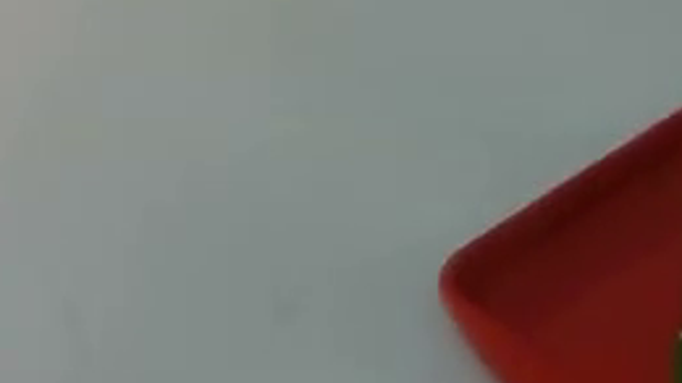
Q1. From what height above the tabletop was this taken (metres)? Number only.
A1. 0.439

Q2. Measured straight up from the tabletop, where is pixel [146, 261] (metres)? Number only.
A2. 0.000

